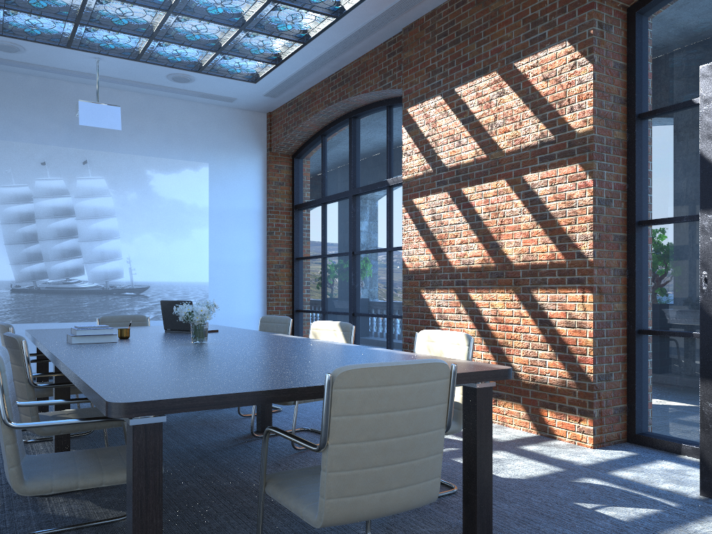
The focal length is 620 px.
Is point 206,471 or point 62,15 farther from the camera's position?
point 62,15

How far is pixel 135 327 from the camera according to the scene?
6.19m

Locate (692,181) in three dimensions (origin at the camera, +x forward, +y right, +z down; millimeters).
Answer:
(4414, 2409, -787)

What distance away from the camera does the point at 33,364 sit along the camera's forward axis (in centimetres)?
809

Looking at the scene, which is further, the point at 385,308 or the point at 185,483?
the point at 385,308

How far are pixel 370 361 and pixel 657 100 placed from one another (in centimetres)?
320

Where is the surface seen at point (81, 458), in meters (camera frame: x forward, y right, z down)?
(2.82, -1.25, 0.76)

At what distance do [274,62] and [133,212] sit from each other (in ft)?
9.71

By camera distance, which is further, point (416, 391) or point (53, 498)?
point (53, 498)

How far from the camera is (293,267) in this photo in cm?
989

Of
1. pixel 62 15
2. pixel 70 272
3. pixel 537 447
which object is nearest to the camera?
pixel 537 447

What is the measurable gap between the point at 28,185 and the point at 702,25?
7702 mm

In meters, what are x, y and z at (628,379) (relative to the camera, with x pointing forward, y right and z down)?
(4.76, 2.10, 0.68)

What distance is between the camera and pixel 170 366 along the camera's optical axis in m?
2.93

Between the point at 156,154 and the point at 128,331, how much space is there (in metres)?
4.99

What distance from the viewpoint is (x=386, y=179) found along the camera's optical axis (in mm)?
7675

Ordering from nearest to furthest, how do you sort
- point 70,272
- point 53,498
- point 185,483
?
point 53,498 → point 185,483 → point 70,272

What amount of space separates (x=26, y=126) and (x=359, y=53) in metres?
4.46

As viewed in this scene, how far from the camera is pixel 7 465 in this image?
2.44m

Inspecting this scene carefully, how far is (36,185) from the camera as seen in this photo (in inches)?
319

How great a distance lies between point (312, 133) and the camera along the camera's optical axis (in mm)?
9219

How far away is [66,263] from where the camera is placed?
8.29 meters

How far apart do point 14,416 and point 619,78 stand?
15.1ft
